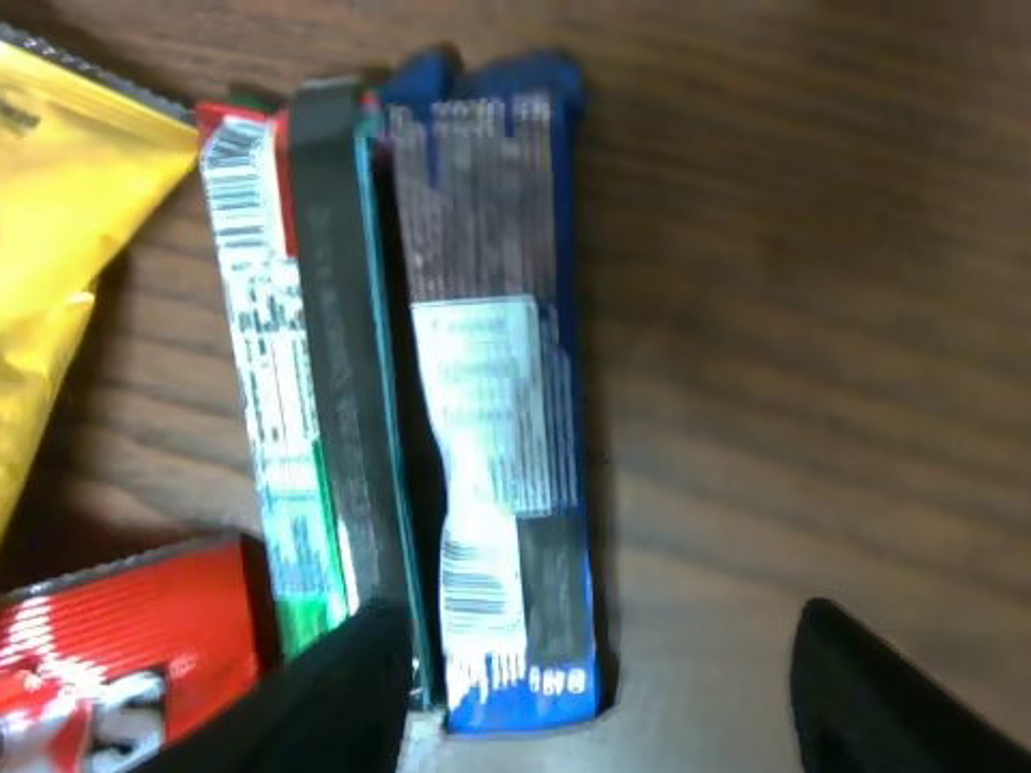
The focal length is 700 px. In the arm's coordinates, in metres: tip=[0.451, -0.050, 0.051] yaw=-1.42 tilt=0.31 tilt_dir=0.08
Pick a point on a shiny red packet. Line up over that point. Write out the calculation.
Shiny red packet: pixel (125, 647)
Spot straight below the gripper: (586, 532)
Gap right in the image ≈ -0.094 m
Gap up in the image ≈ -0.025 m
Image right, in the arm's axes = (cos(yaw), sin(yaw)) = (cos(-1.42), sin(-1.42)) = (0.150, -0.989)
Image up, in the arm's axes = (-sin(yaw), cos(yaw)) = (0.989, 0.150)
Move = gap right * image right + gap up * image up = -0.094 * (0.150, -0.989) + (-0.025) * (0.989, 0.150) = (-0.039, 0.089) m
Target = tip + move = (0.451, -0.050) + (-0.039, 0.089) = (0.412, 0.039) m
Distance to move = sqrt((-0.039)^2 + 0.089^2) = 0.097 m
Lined up before the move (within 0.02 m)? 0.097 >= 0.02, so no
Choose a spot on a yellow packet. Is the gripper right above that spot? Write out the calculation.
Yellow packet: pixel (48, 151)
Spot straight below the gripper: (586, 532)
Gap right in the image ≈ -0.097 m
Gap up in the image ≈ 0.071 m
Image right, in the arm's axes = (cos(yaw), sin(yaw)) = (cos(-1.42), sin(-1.42)) = (0.150, -0.989)
Image up, in the arm's axes = (-sin(yaw), cos(yaw)) = (0.989, 0.150)
Move = gap right * image right + gap up * image up = -0.097 * (0.150, -0.989) + 0.071 * (0.989, 0.150) = (0.056, 0.107) m
Target = tip + move = (0.451, -0.050) + (0.056, 0.107) = (0.507, 0.057) m
Distance to move = sqrt(0.056^2 + 0.107^2) = 0.121 m
Lined up (within 0.02 m)? 0.121 >= 0.02, so no
